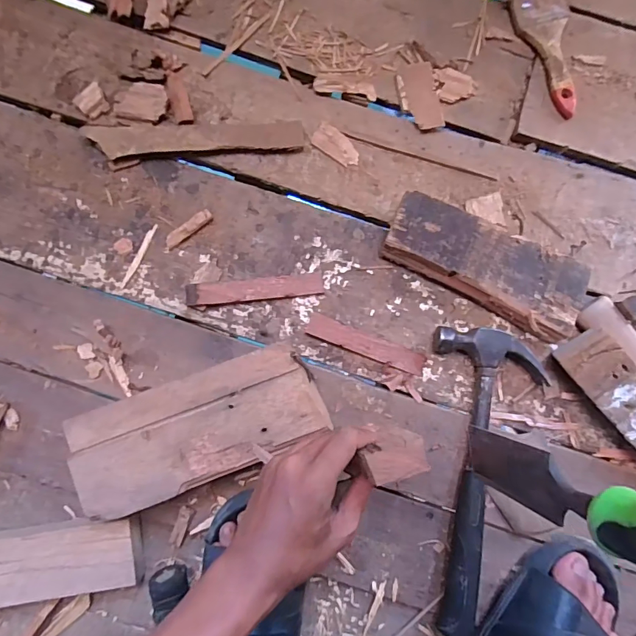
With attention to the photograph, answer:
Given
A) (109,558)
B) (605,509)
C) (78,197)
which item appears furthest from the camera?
(78,197)

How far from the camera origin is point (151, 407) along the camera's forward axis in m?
0.440

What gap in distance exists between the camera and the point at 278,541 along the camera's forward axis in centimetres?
33.6

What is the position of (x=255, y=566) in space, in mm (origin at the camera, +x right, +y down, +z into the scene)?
(-48, 190, 333)

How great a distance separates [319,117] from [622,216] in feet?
1.235

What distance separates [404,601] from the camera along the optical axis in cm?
46.9

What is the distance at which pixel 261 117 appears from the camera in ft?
1.705

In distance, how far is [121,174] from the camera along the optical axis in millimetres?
507

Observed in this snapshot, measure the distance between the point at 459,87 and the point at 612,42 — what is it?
0.665ft

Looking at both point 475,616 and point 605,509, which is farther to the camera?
point 475,616

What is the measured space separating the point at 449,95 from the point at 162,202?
14.37 inches

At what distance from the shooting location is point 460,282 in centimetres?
48.4

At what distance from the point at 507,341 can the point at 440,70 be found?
334 mm

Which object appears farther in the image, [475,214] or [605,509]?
[475,214]

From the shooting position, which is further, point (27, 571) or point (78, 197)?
point (78, 197)

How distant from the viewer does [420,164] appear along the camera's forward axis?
0.523m

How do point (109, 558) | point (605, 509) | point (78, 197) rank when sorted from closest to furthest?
1. point (605, 509)
2. point (109, 558)
3. point (78, 197)

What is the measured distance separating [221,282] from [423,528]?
1.144ft

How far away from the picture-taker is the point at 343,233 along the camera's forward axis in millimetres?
510

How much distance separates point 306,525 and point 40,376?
0.348m

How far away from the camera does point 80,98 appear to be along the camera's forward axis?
0.507 metres

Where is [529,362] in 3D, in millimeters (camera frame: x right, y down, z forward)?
(229, 48, 473)

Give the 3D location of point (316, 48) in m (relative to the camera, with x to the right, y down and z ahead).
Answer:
(-0.002, -0.330, 0.536)
